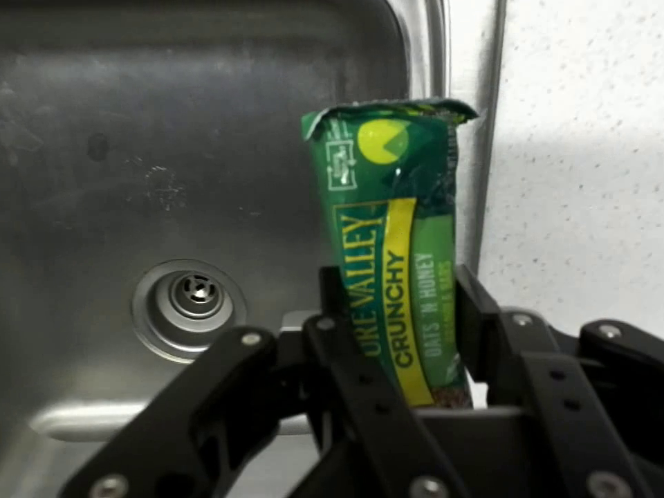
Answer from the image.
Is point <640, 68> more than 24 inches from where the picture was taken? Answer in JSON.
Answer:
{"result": false}
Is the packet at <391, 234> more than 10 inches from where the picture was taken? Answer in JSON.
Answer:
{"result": false}
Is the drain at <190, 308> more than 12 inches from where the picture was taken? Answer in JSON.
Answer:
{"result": true}
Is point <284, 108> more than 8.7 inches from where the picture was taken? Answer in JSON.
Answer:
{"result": true}
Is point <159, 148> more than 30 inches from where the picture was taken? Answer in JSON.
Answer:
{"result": false}
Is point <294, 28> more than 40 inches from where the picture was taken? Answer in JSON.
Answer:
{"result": false}
